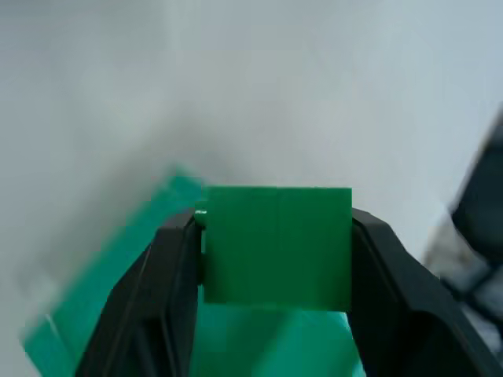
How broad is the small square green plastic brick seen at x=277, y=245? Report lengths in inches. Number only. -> 1.5
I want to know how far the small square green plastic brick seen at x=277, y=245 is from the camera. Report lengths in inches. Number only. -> 3.2
